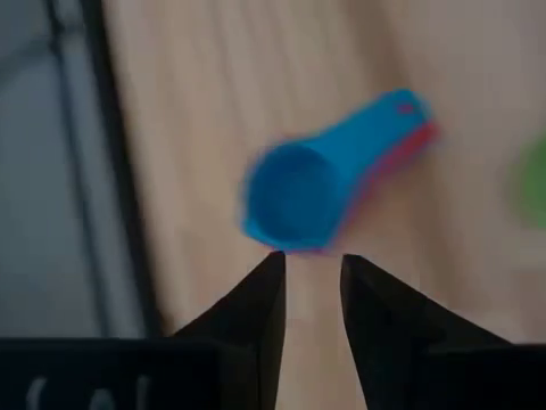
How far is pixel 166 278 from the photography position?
1.188ft

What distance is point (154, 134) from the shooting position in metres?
0.377

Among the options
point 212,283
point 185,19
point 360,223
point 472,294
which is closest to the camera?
point 472,294

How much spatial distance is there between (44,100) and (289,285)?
1.188ft

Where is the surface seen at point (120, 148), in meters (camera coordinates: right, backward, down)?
(-0.160, -0.392, -0.059)

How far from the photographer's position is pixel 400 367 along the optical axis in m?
0.065

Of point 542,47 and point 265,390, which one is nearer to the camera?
point 265,390

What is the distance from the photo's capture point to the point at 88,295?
398mm

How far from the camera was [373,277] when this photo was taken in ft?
0.282

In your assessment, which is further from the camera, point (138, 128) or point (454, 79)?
point (138, 128)

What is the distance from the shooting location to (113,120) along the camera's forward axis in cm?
39.2

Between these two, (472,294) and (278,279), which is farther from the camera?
(472,294)

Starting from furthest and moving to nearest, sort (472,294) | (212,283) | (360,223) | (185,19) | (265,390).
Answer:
1. (185,19)
2. (212,283)
3. (360,223)
4. (472,294)
5. (265,390)

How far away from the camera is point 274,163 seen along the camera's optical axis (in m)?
0.251

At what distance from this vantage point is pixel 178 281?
1.169 feet

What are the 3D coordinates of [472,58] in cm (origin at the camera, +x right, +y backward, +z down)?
(14.5, -26.2, -10.6)

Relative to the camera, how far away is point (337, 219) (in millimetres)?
234

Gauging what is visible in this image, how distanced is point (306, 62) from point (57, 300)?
0.369 metres

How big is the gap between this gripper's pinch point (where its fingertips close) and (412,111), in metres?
0.158

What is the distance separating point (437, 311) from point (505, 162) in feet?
0.755

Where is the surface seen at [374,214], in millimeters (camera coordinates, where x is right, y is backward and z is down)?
(79, -285, 8)

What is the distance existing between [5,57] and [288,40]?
1.262 feet

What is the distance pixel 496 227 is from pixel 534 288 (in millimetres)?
47

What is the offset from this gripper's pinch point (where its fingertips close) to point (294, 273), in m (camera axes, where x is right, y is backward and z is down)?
(0.004, -0.200, 0.038)

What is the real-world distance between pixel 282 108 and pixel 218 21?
11.4 centimetres

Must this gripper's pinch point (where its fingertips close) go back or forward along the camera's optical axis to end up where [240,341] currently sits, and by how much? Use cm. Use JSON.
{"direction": "back", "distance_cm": 5.0}

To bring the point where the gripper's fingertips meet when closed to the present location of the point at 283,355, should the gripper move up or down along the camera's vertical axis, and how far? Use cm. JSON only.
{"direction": "down", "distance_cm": 10.7}
